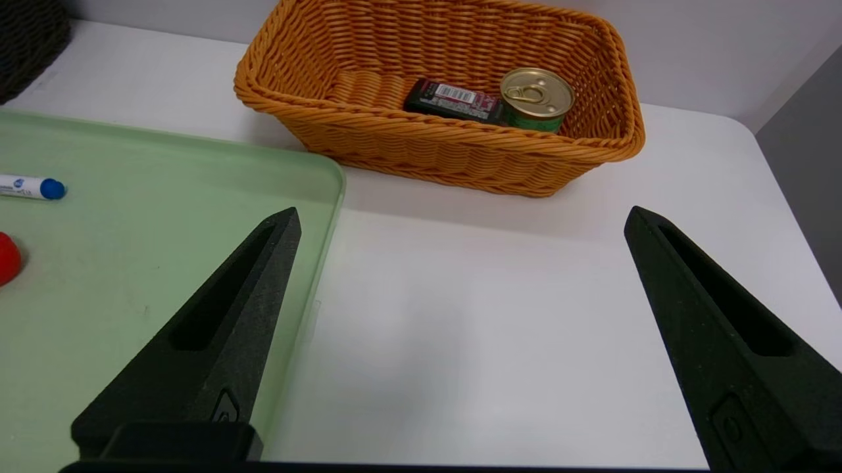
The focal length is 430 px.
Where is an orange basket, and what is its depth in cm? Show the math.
Location: (434, 142)
Edge pixels: (245, 54), (643, 119)
Size in the image = √((643 - 245)² + (119 - 54)²) = 403 px
Real size ≈ 29.3 cm
Depth = focal length · real size / size in the image = 430 · 29.3 / 403 = 31.3 cm
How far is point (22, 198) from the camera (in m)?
0.322
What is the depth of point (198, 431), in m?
0.057
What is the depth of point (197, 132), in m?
0.382
